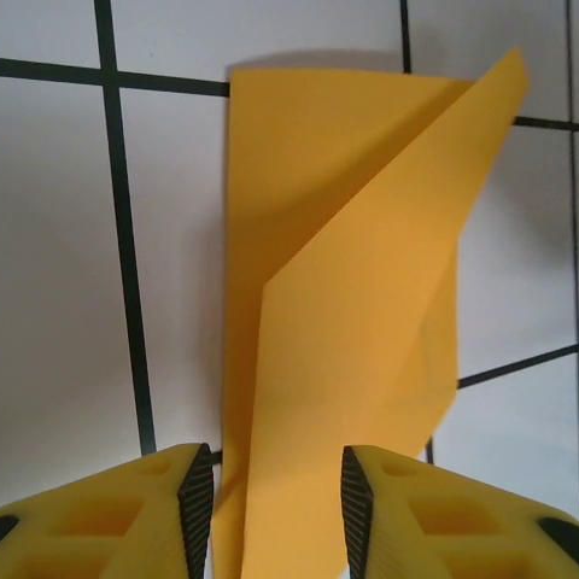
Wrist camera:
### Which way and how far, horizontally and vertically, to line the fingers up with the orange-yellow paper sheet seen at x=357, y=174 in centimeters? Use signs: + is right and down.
2.6, -3.9

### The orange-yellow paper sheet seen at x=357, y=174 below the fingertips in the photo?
no

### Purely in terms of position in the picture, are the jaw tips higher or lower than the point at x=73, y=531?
higher

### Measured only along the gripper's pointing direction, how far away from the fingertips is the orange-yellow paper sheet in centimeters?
8.4

